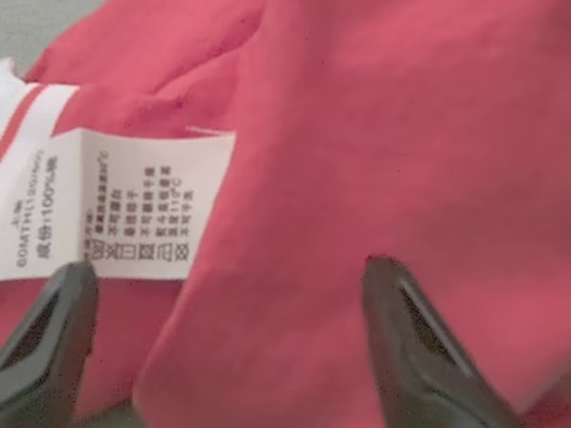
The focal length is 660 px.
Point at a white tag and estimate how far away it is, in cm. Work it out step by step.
Position in the image: (108, 206)
Opposite edges: (104, 134), (107, 277)
Apparent size = √((107 - 104)² + (277 - 134)²) = 143 px
Real size ≈ 2.6 cm
Depth = focal length × real size / apparent size = 660 × 2.6 / 143 = 12.0 cm
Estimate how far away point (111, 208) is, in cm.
11.9
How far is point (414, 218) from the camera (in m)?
0.10
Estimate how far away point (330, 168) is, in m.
0.10
